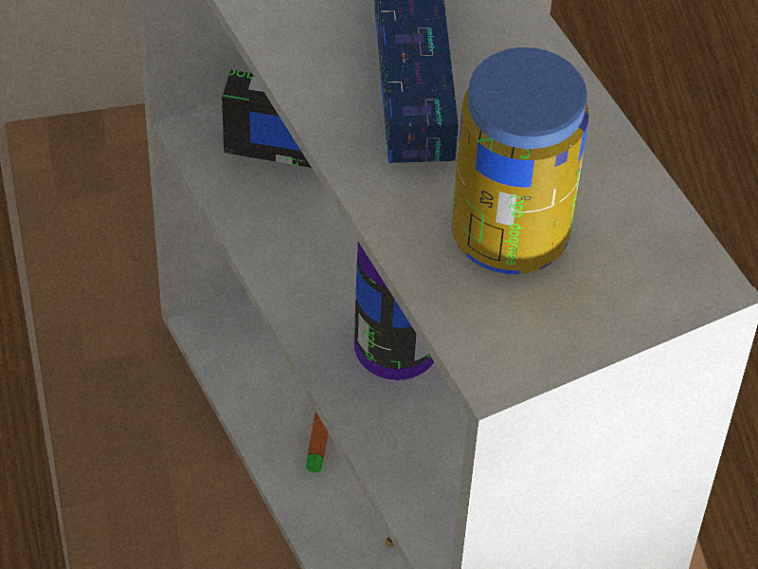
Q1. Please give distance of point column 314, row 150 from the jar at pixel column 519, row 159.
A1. ~0.20 metres

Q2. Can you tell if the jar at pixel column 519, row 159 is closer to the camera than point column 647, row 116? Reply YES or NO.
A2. YES

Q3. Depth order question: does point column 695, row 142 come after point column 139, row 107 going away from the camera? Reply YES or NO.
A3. YES

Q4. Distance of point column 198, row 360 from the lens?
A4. Approximately 2.05 metres.

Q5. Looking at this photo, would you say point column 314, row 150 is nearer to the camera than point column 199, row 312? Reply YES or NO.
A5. YES

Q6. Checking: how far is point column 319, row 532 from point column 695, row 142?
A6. Roughly 1.61 metres.

